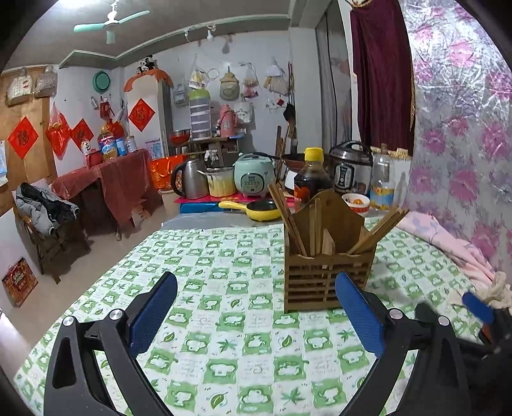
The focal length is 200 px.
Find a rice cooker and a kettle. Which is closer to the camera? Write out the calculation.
Rice cooker: at (255, 175), depth ≈ 93.2 cm
Kettle: at (194, 184), depth ≈ 103.8 cm
Compare the depths: 93.2 < 103.8
Closer to the camera: rice cooker
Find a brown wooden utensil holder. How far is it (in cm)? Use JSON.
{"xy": [310, 277], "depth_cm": 28.7}
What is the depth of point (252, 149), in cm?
241.1
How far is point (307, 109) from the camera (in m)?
1.973
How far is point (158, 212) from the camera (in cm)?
211.2
